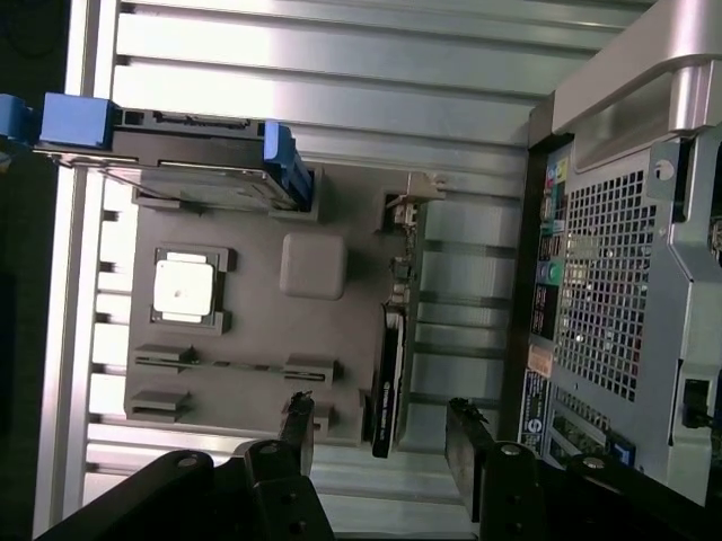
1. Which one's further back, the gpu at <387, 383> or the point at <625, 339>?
gpu at <387, 383>
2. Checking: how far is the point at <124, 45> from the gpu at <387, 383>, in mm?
323
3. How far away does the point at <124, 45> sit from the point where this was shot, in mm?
341
